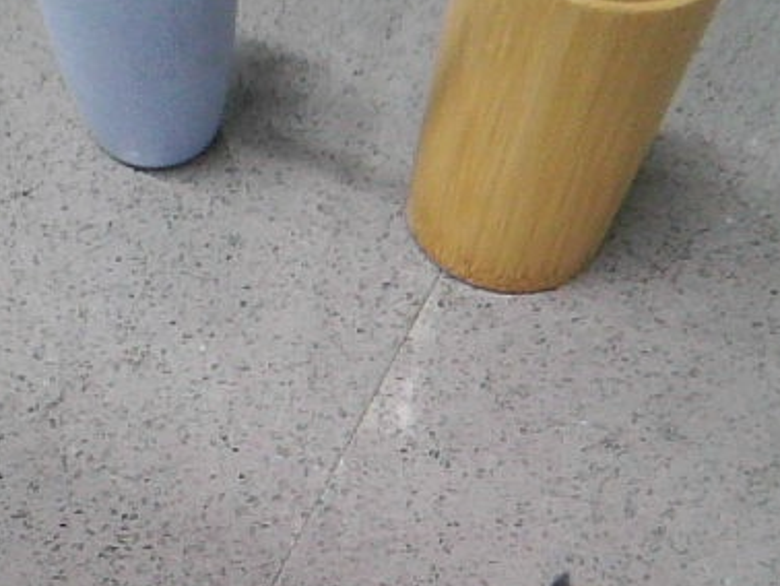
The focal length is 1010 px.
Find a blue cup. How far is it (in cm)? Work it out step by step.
Position in the image: (139, 19)
Endpoints: (56, 57), (232, 57)
Size in the image = 232 - 56 = 176 px
Actual size ≈ 6.5 cm
Depth = focal length × actual size / size in the image = 1010 × 6.5 / 176 = 37.3 cm
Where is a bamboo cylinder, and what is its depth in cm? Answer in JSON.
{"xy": [570, 42], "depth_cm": 29.5}
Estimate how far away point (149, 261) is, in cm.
40.0
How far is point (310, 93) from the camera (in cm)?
45.0
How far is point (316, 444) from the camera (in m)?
0.361
